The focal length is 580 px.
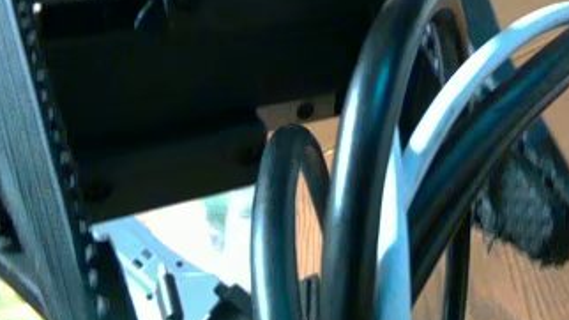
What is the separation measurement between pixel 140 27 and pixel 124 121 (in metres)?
0.023

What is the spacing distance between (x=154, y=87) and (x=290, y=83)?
3.5 cm

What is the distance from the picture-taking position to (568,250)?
11.0 cm

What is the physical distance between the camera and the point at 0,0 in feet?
0.330

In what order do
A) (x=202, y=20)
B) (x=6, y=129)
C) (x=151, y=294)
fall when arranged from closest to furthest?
(x=6, y=129) < (x=202, y=20) < (x=151, y=294)

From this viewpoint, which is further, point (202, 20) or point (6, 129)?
point (202, 20)

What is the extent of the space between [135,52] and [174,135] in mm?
24

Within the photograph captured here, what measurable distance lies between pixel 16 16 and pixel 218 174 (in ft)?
0.208

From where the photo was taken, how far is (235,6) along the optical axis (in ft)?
0.429

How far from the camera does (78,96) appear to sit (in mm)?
129

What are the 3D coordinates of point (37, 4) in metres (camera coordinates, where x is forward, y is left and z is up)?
(0.118, 0.049, 0.031)

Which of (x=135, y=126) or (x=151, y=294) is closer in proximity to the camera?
(x=135, y=126)

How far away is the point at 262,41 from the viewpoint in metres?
0.140

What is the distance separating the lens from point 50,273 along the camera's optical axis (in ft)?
0.259

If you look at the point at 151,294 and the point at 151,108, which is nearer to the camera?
the point at 151,108

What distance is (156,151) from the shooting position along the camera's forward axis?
14.0 centimetres

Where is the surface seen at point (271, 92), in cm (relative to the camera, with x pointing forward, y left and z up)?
(15.0, 0.3, 1.7)

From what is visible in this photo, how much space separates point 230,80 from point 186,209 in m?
0.979

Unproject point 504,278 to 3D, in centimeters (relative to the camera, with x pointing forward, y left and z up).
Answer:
(55.0, -21.8, -11.7)

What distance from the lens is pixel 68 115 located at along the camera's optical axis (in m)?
0.132

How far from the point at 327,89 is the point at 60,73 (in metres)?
0.067

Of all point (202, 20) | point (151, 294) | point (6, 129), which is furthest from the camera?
point (151, 294)

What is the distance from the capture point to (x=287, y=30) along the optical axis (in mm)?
141
